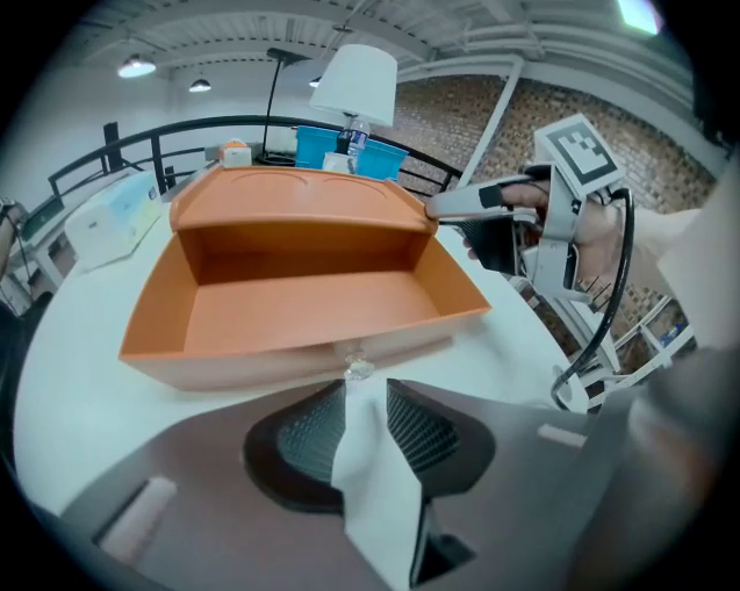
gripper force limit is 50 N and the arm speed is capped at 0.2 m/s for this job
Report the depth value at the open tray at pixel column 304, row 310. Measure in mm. 138
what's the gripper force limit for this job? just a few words 50 N
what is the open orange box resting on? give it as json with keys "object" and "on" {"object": "open orange box", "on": "white table"}
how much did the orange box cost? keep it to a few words can't tell from the photo
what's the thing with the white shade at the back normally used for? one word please lighting
